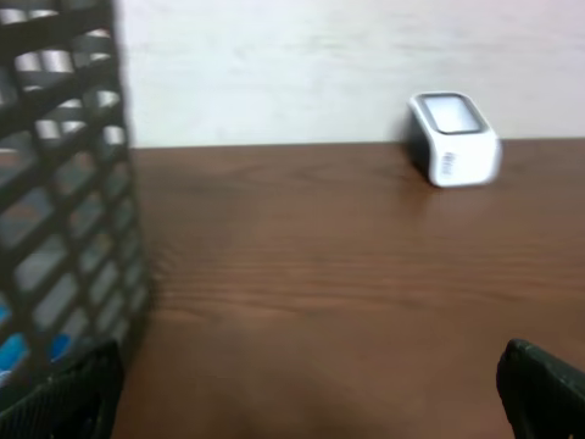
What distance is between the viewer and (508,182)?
504mm

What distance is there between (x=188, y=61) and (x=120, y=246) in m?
0.373

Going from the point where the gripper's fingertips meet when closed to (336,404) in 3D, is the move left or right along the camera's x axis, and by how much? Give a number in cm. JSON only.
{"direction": "right", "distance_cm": 2.7}

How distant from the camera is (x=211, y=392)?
0.268 metres

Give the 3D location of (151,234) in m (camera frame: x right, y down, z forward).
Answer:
(-0.146, 0.016, 0.417)

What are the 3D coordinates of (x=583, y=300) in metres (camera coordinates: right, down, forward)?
(0.253, 0.071, 0.331)

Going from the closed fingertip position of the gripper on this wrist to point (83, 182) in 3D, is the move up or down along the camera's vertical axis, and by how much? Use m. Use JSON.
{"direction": "up", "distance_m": 0.052}

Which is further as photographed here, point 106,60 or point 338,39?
point 338,39

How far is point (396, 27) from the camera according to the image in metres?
0.526

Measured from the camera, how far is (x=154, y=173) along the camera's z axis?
0.530 meters

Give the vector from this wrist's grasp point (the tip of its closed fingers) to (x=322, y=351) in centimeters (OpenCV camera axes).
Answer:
(2.0, 6.5, 19.8)

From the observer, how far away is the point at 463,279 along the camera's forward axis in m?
0.355

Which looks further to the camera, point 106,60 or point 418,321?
point 418,321

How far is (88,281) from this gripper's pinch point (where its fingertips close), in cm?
16.5

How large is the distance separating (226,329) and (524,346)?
0.257 metres

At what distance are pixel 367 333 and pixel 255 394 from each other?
9.7cm

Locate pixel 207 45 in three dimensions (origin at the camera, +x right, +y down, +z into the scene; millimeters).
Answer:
(-112, -232, 531)

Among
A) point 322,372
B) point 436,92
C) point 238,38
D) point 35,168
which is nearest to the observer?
point 35,168

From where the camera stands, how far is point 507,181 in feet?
1.664

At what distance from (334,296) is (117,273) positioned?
0.174 metres

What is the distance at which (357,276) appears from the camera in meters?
0.362

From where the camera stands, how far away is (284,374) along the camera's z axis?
0.278m

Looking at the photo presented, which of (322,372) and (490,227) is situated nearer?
(322,372)

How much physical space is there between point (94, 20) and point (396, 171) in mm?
417

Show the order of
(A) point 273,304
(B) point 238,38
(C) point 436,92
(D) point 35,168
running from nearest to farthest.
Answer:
1. (D) point 35,168
2. (A) point 273,304
3. (B) point 238,38
4. (C) point 436,92

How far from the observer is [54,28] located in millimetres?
157

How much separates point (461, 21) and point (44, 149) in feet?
1.790
